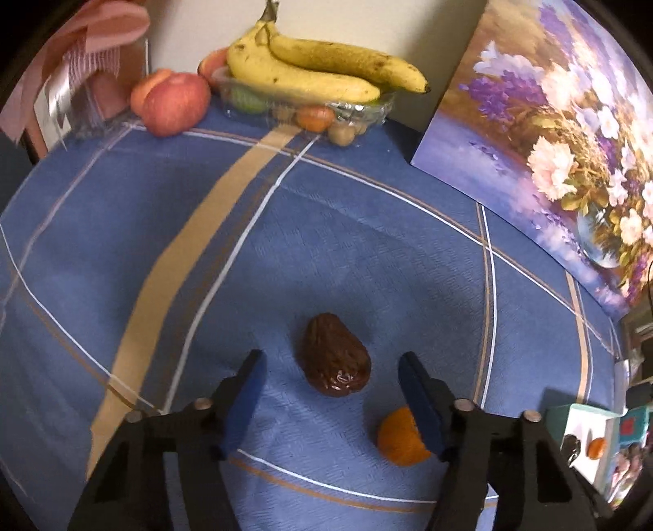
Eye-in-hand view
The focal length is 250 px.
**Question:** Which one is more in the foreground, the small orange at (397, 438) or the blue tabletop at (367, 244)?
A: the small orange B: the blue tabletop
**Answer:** A

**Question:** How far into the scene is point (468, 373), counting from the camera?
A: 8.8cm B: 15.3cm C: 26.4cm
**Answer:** B

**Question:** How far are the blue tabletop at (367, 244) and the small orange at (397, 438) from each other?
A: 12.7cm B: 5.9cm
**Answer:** A

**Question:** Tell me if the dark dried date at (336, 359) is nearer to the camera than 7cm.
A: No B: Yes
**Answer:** A

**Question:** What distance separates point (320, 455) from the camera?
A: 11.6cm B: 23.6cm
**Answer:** A

